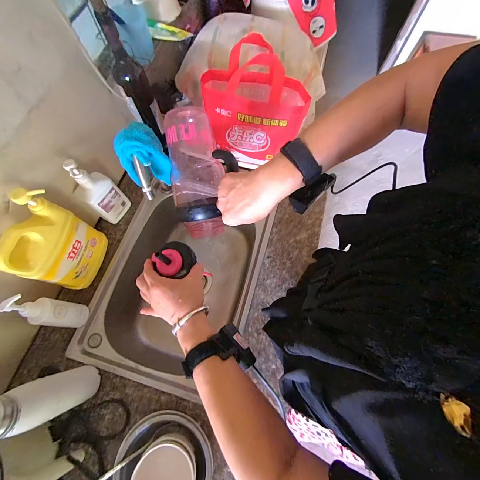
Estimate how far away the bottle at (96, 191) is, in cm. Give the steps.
Edge pixels: (63, 162), (125, 214)
Actual size ≈ 19.3 cm
Size in the image = √((125 − 63)² + (214 − 162)²) = 81 px
Focal length ≈ 230 px
Depth = focal length × actual size / size in the image = 230 × 19.3 / 81 = 54.8 cm
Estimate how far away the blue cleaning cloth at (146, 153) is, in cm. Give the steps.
Edge pixels: (134, 121), (170, 185)
Actual size ≈ 14.1 cm
Size in the image = √((170 − 134)² + (185 − 121)²) = 73 px
Depth = focal length × actual size / size in the image = 230 × 14.1 / 73 = 44.4 cm
